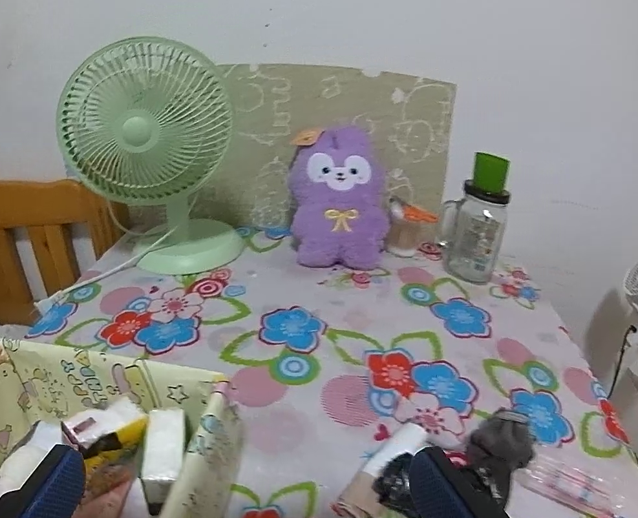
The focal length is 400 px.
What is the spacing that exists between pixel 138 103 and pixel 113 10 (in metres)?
0.318

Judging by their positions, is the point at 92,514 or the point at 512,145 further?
the point at 512,145

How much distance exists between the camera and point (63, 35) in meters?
0.530

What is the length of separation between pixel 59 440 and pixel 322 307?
13.02 inches

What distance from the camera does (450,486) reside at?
87 mm

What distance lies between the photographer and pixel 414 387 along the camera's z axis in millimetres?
370

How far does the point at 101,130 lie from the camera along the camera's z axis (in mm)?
402

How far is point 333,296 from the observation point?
50.9cm

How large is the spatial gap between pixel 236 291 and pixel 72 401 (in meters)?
0.278

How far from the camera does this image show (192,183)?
47.9cm

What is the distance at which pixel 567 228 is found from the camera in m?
0.684

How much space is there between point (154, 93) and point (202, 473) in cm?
39.6

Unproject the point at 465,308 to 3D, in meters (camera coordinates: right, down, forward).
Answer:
(0.199, 0.059, 0.513)

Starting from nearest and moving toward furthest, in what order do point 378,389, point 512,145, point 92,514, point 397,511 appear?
point 92,514 < point 397,511 < point 378,389 < point 512,145

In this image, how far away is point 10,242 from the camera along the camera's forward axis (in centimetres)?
68.6

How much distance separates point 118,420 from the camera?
7.50 inches

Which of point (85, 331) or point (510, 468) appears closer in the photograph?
point (510, 468)

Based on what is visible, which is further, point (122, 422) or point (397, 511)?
point (397, 511)

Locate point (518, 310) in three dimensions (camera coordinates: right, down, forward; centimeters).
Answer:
(29.2, 6.0, 52.5)

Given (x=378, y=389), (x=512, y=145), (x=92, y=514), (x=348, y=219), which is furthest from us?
(x=512, y=145)

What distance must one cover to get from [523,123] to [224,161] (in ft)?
1.733

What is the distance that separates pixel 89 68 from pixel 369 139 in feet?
1.395

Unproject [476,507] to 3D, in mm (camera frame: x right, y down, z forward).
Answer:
(40, 55, 76)
